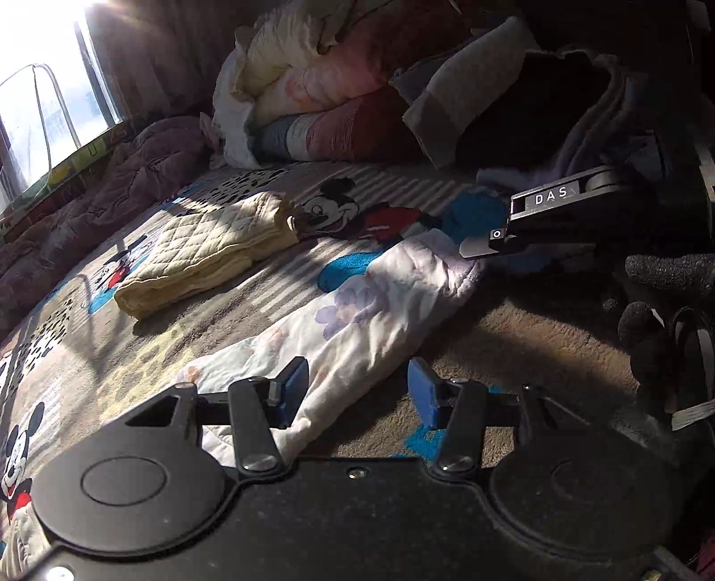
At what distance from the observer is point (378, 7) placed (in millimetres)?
472

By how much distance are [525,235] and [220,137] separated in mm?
1183

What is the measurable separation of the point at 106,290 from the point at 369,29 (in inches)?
28.05

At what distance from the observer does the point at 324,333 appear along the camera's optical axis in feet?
0.780

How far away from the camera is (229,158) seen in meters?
0.933

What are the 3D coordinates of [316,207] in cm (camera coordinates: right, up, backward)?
(-6.4, 11.7, -47.8)

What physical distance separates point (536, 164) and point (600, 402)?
22.1 centimetres

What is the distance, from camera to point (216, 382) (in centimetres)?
21.3

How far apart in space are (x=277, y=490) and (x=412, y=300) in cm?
19.2

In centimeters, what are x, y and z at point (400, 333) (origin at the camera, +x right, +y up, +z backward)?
(2.6, -3.0, -21.6)

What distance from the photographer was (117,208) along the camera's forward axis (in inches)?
40.49

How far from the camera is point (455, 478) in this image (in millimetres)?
55

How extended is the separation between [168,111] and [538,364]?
1767mm

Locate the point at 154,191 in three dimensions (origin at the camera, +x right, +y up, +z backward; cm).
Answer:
(-78.9, 36.6, -106.5)

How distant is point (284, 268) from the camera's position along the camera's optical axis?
14.39 inches

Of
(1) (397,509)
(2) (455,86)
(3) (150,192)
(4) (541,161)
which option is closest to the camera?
(1) (397,509)

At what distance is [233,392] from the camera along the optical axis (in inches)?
3.49

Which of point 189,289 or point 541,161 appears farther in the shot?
point 189,289

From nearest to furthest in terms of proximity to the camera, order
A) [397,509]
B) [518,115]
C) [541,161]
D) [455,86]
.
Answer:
[397,509] → [541,161] → [518,115] → [455,86]

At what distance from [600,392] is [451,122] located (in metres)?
0.374

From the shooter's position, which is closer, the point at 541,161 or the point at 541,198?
the point at 541,198

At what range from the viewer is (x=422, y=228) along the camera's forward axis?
0.347 meters

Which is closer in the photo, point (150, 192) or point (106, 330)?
point (106, 330)
